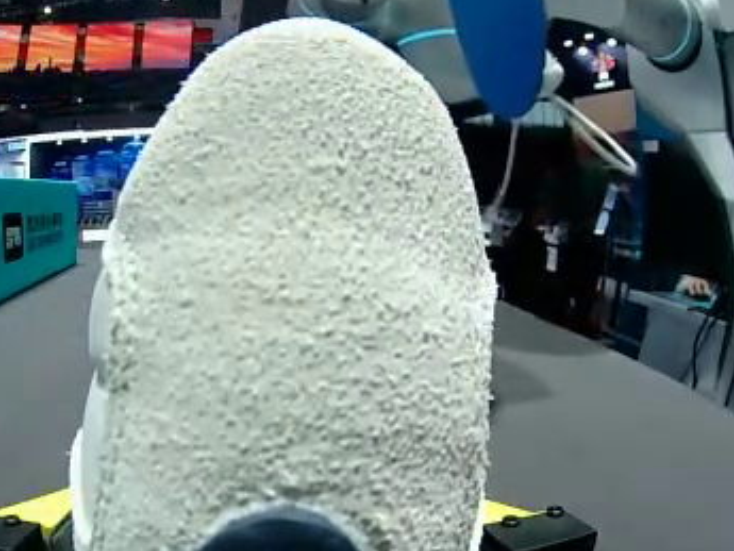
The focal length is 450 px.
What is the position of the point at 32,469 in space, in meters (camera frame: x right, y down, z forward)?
(-0.132, 0.076, 0.131)

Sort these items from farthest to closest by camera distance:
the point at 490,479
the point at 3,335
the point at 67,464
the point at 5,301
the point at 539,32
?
the point at 5,301
the point at 3,335
the point at 539,32
the point at 490,479
the point at 67,464

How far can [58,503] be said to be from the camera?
7.1 cm

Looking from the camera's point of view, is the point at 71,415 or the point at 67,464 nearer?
the point at 67,464

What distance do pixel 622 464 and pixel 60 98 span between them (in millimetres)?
5849

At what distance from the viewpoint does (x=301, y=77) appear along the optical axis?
61mm

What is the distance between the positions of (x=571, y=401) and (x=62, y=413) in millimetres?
302

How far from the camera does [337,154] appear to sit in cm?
6.1

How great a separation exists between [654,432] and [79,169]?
5.682 m

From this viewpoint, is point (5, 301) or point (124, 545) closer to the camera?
point (124, 545)

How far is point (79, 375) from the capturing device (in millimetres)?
229

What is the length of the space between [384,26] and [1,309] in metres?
0.527

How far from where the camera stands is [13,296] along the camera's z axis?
40.1 centimetres

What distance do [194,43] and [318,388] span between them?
5975 millimetres

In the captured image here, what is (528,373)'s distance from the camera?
313 millimetres

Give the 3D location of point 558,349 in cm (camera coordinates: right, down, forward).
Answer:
(17.8, 6.2, 38.3)

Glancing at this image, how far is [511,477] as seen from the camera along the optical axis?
0.577 feet

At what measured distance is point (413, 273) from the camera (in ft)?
0.199

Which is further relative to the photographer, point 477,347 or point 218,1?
point 218,1

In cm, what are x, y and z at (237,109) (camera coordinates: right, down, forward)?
(-1.7, -2.4, 5.9)

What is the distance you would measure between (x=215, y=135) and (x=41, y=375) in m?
0.252

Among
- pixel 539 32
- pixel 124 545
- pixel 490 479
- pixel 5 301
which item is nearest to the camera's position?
pixel 124 545

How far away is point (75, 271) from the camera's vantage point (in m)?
0.578
